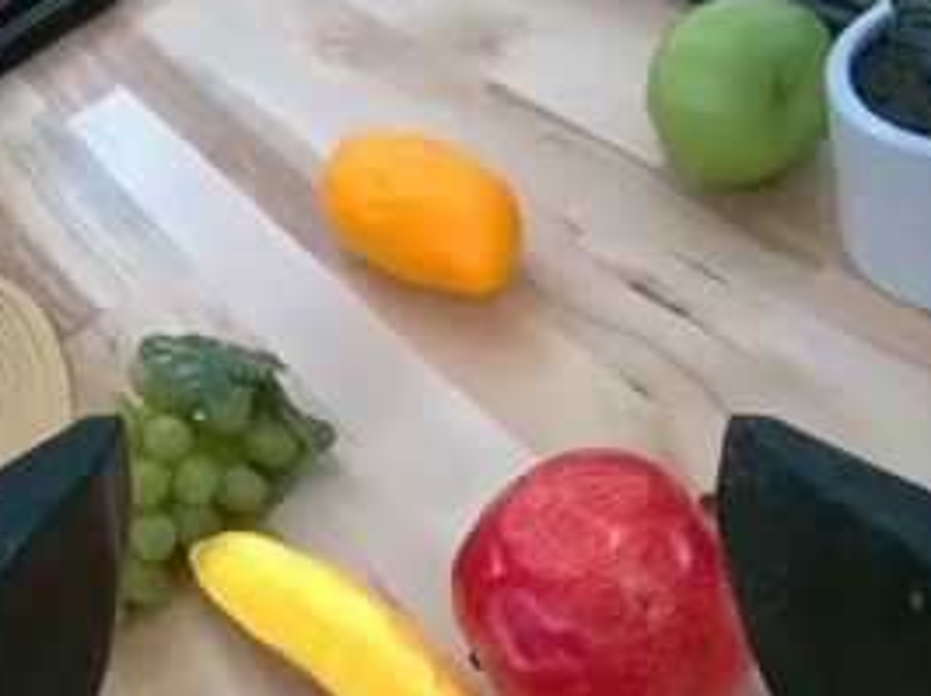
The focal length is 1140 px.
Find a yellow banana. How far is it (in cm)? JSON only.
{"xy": [292, 599], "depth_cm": 35.8}
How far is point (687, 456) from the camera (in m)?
0.38
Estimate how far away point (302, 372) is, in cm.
47.6
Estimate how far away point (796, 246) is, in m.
0.43
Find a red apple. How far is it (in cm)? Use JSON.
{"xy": [596, 613], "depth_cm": 28.1}
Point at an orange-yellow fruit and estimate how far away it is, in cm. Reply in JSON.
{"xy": [425, 215], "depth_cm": 44.8}
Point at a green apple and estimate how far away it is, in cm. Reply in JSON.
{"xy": [736, 85], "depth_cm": 42.3}
